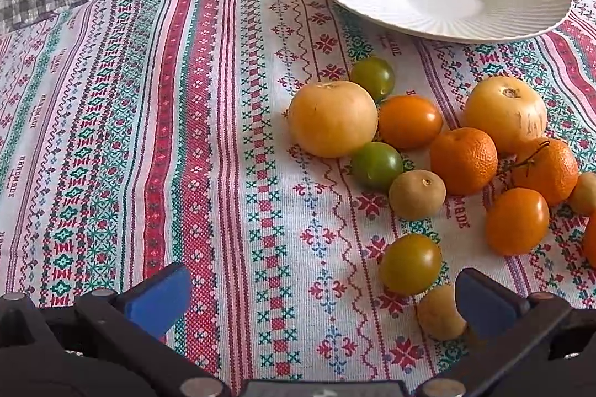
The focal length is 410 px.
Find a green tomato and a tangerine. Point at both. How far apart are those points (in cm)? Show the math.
Green tomato: pixel (374, 74), depth ≈ 25.6 cm
Tangerine: pixel (463, 154), depth ≈ 20.4 cm
Difference across the image ≈ 6.6 cm
Depth difference = 25.6 - 20.4 = 5.2 cm
Distance = √(difference across the image² + depth difference²) = √(6.6² + 5.2²) = 8.4 cm
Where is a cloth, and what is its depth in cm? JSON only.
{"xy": [116, 139], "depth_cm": 26.9}
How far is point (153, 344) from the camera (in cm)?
7.3
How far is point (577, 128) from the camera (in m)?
0.24
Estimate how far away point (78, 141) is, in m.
0.27
